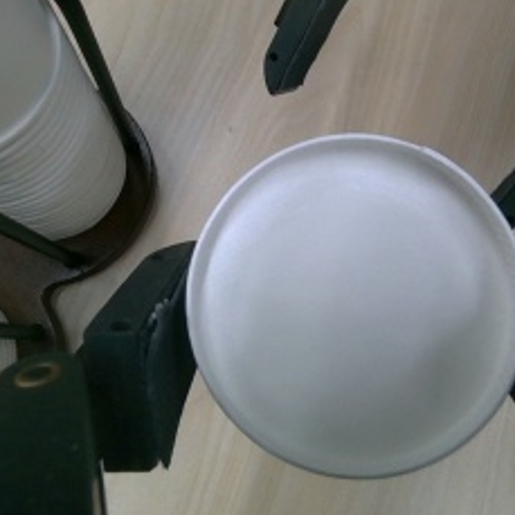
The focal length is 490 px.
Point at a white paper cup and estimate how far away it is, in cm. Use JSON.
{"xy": [358, 293], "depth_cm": 8.6}
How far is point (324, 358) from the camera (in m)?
0.084
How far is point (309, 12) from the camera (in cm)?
15.0
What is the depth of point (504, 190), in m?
0.150
